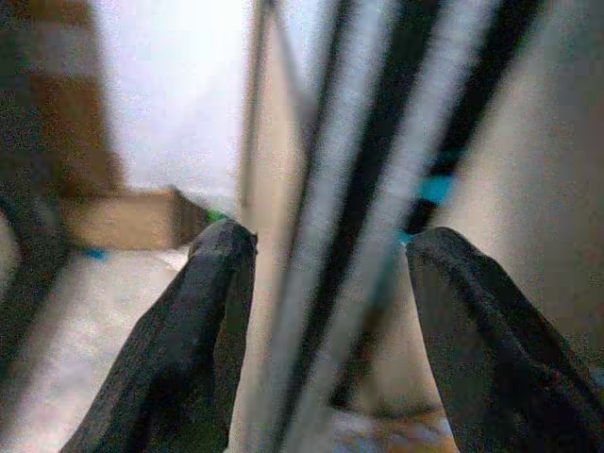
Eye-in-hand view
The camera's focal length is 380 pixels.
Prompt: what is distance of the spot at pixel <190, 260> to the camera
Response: 7.8 centimetres

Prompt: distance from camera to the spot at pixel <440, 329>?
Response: 8.4 centimetres

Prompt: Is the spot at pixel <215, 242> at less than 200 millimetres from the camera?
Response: yes

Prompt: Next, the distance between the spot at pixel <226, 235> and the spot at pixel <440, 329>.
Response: 5.2 centimetres

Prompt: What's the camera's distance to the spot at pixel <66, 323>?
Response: 92.4 centimetres

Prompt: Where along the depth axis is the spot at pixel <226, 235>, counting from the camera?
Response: 8.8 centimetres

